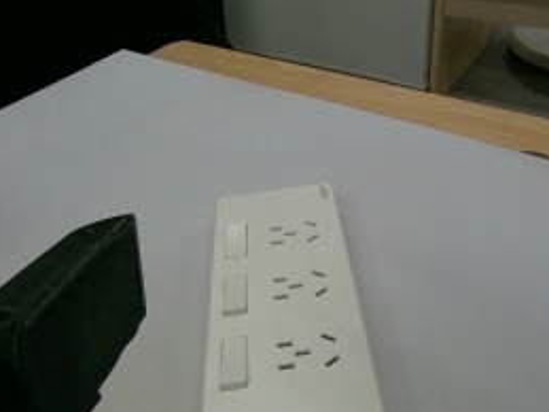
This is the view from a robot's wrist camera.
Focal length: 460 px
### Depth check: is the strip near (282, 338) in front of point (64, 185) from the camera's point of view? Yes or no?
Yes.

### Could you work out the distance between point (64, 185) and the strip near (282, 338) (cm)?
27.8 cm.

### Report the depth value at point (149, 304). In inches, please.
12.1 in.

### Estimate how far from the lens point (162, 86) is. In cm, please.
55.7 cm.

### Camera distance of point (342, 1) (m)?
1.524 m.

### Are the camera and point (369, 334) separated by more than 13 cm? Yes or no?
Yes.

